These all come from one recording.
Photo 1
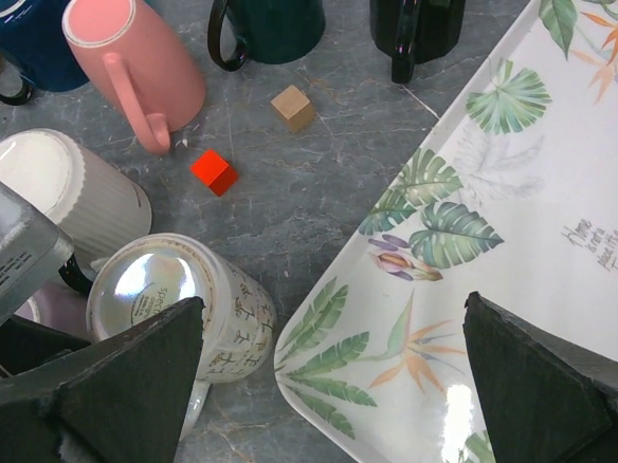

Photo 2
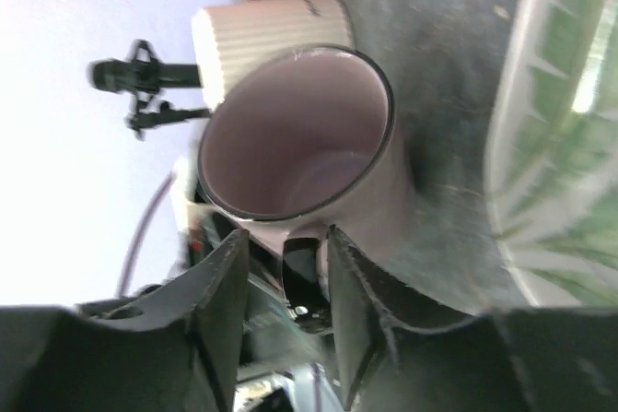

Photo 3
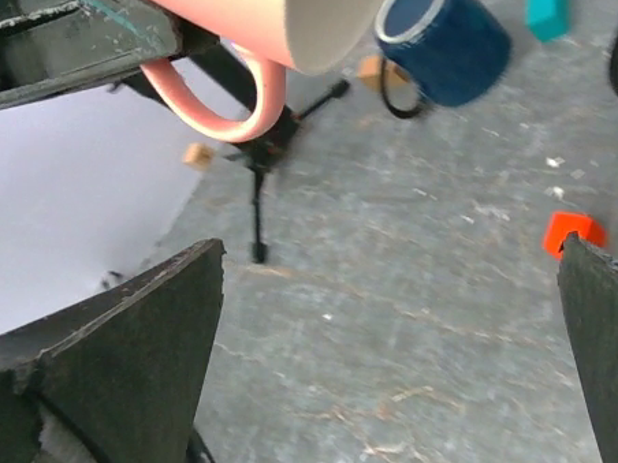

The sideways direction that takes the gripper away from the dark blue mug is left.
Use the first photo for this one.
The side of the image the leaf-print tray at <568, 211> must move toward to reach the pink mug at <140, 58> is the left.
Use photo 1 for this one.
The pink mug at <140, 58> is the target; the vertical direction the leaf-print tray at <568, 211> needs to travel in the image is up.
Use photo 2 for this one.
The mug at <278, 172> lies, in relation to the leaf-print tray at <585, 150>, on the left side of it in the image.
